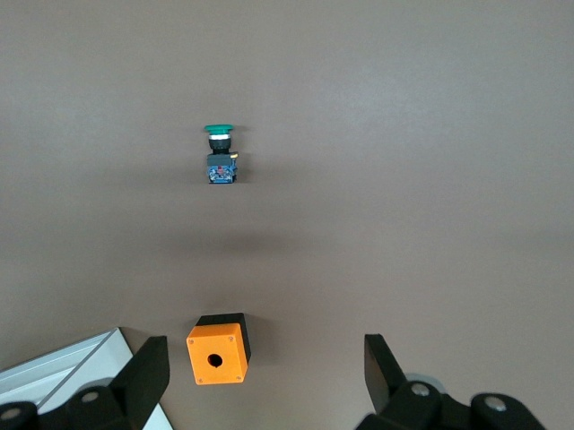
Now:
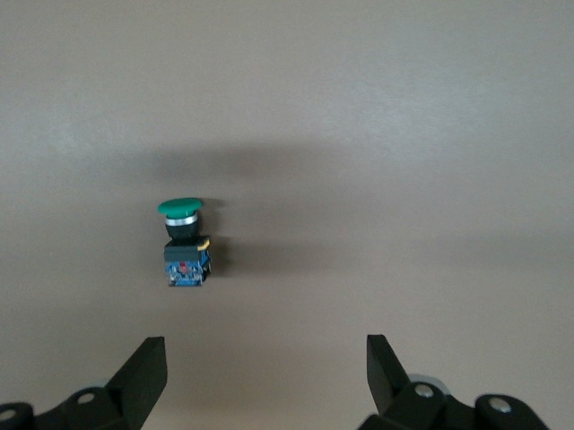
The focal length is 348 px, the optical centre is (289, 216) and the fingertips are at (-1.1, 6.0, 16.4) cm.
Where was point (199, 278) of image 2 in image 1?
[231, 179]
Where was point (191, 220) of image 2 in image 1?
[227, 137]
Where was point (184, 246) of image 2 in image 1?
[221, 154]
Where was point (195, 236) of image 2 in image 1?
[228, 150]
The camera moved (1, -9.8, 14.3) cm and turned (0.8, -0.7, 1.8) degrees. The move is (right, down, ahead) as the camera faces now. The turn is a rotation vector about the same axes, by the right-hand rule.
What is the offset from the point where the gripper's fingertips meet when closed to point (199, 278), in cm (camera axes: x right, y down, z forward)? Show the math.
In image 1: (231, 179)
Lens distortion: small
With the camera's turn undone = (231, 179) rotated by (-0.8, 0.7, -1.8) degrees = (234, 186)
Parallax in y = 186 - 278 = -92 px
Pixels from centre = 186 - 216 = -30 px
Depth = (focal length * move down - pixels from centre * move ahead) / parallax = (348 * (-9.8) - (-30) * 14.3) / (-92) = (-3410.4 - (-429)) / (-92) = -2981.4 / (-92) = 32.4 cm
Right of the camera = (x - centre x) * depth / focal length = (199 - 289) * 32.4 / 348 = -8.4 cm
Down from the camera = (y - centre y) * depth / focal length = (278 - 216) * 32.4 / 348 = 5.8 cm
From the fingertips = (right, down, depth) - fingertips = (-8.4, 5.8, 32.4) - (-1.1, 6.0, 16.4) = (-7.3, -0.2, 16.0) cm
Is that point where the fingertips would close? no
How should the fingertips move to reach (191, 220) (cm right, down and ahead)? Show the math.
In image 1: (227, 137)
Lens distortion: small
With the camera's turn undone = (227, 137) rotated by (-0.8, 0.7, -1.8) degrees = (229, 144)
Parallax in y = 144 - 220 = -76 px
Pixels from centre = 144 - 216 = -72 px
Depth = (focal length * move down - pixels from centre * move ahead) / parallax = (348 * (-9.8) - (-72) * 14.3) / (-76) = (-3410.4 - (-1029.6)) / (-76) = -2380.8 / (-76) = 31.3 cm
Right of the camera = (x - centre x) * depth / focal length = (191 - 289) * 31.3 / 348 = -8.8 cm
Down from the camera = (y - centre y) * depth / focal length = (220 - 216) * 31.3 / 348 = 0.4 cm
From the fingertips = (right, down, depth) - fingertips = (-8.8, 0.4, 31.3) - (-1.1, 6.0, 16.4) = (-7.7, -5.6, 14.9) cm
Is that point where the fingertips would close? no
